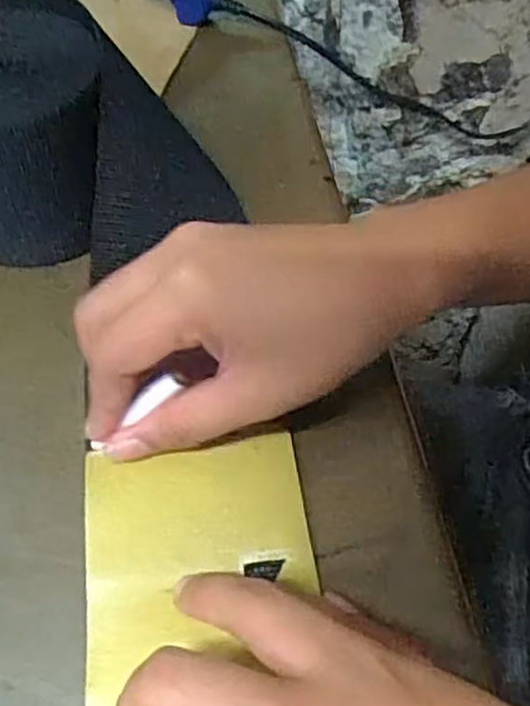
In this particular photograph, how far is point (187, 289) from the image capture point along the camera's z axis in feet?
0.723

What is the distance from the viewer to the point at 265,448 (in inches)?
10.70

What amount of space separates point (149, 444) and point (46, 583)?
0.180 feet

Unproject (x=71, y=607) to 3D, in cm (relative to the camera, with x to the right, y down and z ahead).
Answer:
(-6.3, 8.2, 24.7)

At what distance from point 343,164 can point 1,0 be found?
0.284 meters

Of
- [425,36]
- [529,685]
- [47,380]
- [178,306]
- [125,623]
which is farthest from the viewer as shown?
[425,36]

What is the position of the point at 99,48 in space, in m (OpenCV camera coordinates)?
(-0.072, -0.133, 0.300)

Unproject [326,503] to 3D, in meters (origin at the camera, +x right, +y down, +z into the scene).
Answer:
(0.023, 0.054, 0.267)

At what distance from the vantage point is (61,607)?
0.809 feet

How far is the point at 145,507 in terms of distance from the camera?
261 mm

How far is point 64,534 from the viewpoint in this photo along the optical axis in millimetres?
259

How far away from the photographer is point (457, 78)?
0.445m

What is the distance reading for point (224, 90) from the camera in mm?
388

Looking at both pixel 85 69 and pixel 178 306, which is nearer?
pixel 178 306

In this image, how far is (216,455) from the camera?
0.883 feet

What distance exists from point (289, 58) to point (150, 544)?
288 millimetres

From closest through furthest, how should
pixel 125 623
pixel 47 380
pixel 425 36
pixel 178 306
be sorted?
1. pixel 178 306
2. pixel 125 623
3. pixel 47 380
4. pixel 425 36

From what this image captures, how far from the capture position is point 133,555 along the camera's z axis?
0.253 meters

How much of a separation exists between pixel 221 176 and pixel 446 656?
0.223 m

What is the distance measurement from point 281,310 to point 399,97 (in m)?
0.284

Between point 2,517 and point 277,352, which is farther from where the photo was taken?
point 2,517

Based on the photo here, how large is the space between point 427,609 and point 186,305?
132mm

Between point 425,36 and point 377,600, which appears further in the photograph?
point 425,36
